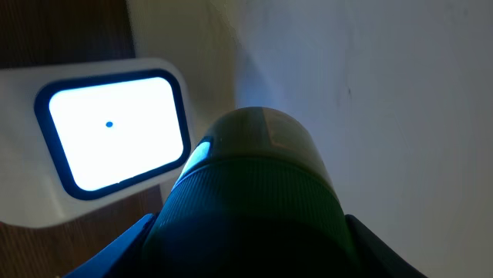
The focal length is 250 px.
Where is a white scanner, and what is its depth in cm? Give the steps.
Location: (46, 208)
Endpoints: (86, 63), (98, 208)
Span in pixels = √((98 − 86)² + (208 − 63)²) = 145 px
True span ≈ 9.1 cm
Distance from the camera = focal length × true span / span in pixels = 250 × 9.1 / 145 = 15.7 cm
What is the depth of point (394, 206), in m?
0.175
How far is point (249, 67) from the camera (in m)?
0.203
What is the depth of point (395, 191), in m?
0.172
